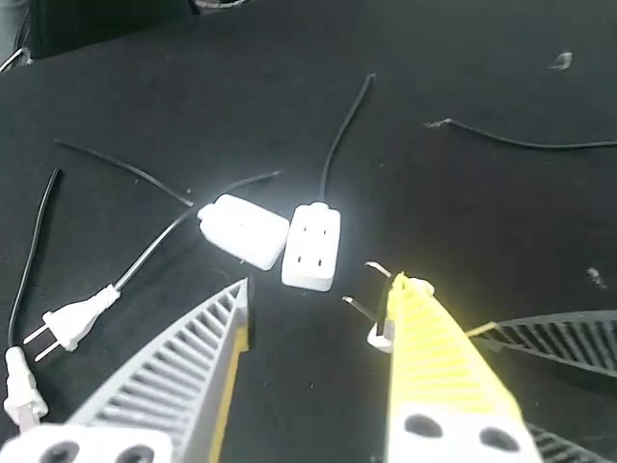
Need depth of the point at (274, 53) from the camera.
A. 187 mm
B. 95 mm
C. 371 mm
C
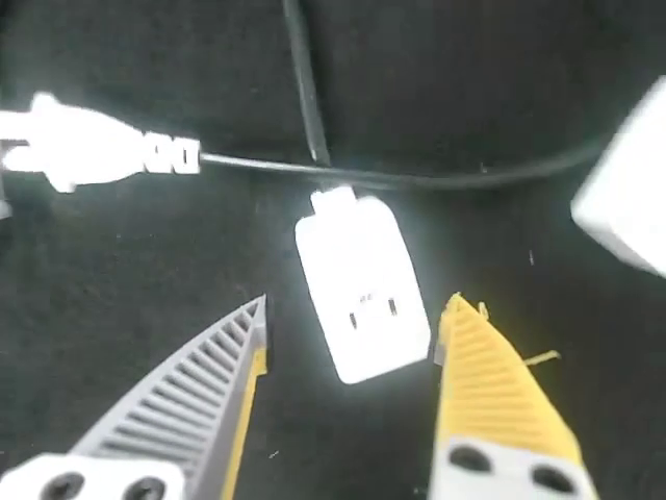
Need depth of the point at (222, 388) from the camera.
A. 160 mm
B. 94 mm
B
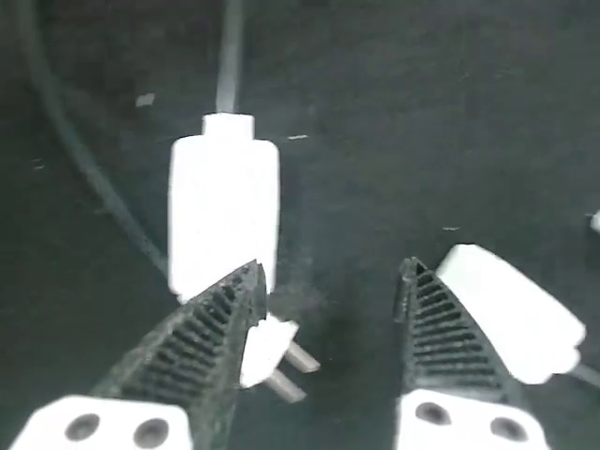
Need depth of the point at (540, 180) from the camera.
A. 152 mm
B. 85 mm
A
